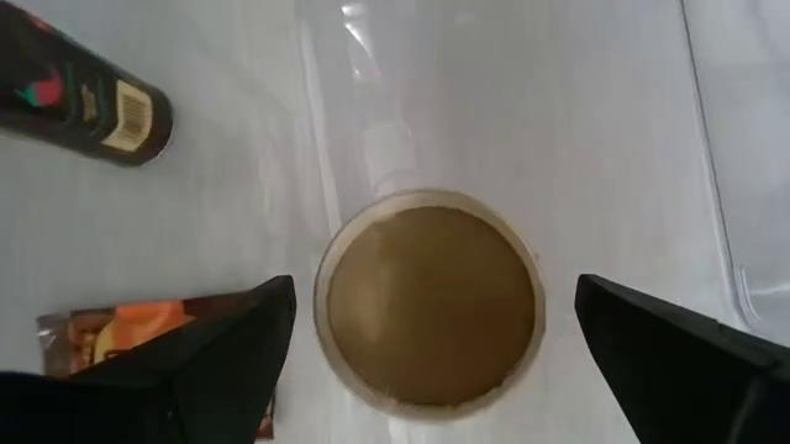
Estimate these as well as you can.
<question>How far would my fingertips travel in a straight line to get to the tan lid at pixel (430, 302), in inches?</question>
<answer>0.2 inches.</answer>
